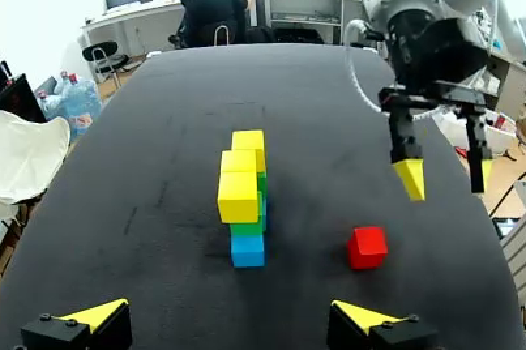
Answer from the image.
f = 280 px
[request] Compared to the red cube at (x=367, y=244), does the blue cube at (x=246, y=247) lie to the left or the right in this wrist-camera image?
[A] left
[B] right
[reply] A
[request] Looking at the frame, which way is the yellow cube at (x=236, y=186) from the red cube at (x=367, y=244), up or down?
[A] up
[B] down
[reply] A
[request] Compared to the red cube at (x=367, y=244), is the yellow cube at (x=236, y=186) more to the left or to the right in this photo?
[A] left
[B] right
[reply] A
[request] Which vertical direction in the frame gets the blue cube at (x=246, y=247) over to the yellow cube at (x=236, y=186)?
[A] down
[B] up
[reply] B
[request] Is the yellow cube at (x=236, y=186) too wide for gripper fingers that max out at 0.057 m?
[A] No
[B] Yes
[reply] A
